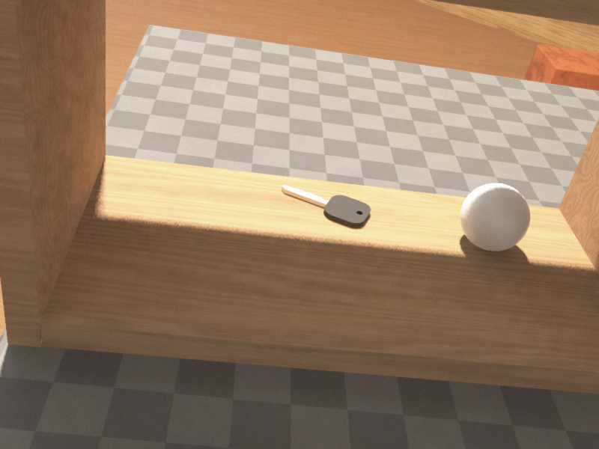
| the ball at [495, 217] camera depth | 16 inches |
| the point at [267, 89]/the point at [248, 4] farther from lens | the point at [248, 4] |
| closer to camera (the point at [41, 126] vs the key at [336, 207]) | the point at [41, 126] |
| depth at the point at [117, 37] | 105 inches |
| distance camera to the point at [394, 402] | 13 inches |
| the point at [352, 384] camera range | 13 inches |
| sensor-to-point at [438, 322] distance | 14 inches |
